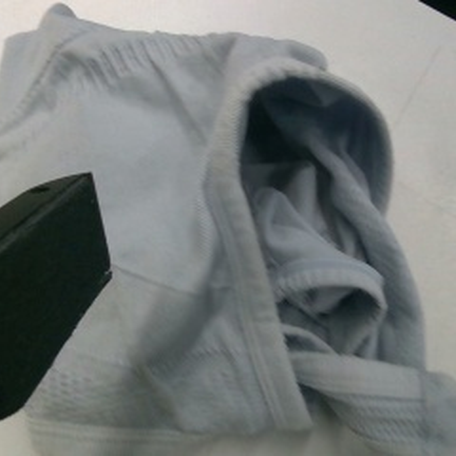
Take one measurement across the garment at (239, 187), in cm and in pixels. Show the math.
True size ≈ 16.3 cm
Edges: (239, 35), (239, 432)
Size in the image = 432 - 35 = 397 px
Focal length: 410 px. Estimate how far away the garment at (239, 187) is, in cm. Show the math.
Depth = focal length · true size / size in the image = 410 · 16.3 / 397 = 16.8 cm
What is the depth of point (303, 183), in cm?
21.8
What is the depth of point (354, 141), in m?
0.215
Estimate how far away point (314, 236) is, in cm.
19.6
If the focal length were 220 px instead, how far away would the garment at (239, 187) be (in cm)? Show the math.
Depth = focal length · true size / size in the image = 220 · 16.3 / 397 = 9.0 cm
